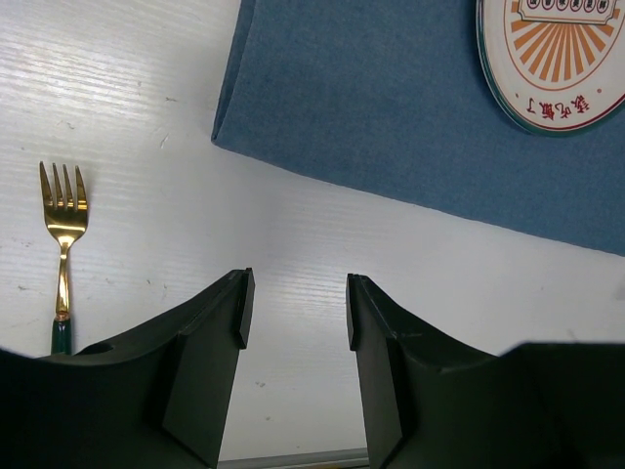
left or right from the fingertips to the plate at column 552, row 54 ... Right
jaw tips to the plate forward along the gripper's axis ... 22.9cm
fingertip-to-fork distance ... 17.4cm
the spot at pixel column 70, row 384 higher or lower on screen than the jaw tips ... Lower
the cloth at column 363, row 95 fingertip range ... 17.0cm
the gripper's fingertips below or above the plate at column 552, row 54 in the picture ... Below
